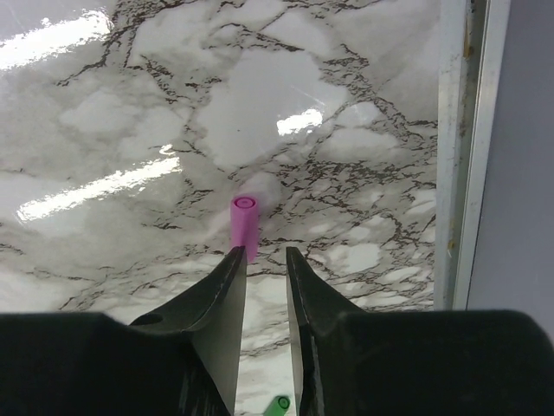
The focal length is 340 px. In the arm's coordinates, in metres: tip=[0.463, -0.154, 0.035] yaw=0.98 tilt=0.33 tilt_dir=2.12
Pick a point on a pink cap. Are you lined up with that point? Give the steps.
Pink cap: at (245, 214)
Where the gripper would land: (261, 233)
Offset right in the image ≈ -0.007 m
Offset up in the image ≈ 0.016 m
Image right, in the arm's axes = (cos(yaw), sin(yaw)) = (cos(0.98), sin(0.98)) = (0.557, 0.830)
Image up, in the arm's axes = (-sin(yaw), cos(yaw)) = (-0.830, 0.557)
Move = offset right × image right + offset up × image up = -0.007 × (0.557, 0.830) + 0.016 × (-0.830, 0.557) = (-0.017, 0.003) m
New position = tip + move = (0.463, -0.154) + (-0.017, 0.003) = (0.446, -0.151) m
Length of the move = √((-0.017)² + 0.003²) = 0.017 m
Lined up (within 0.02 m)? 0.017 < 0.02, so yes
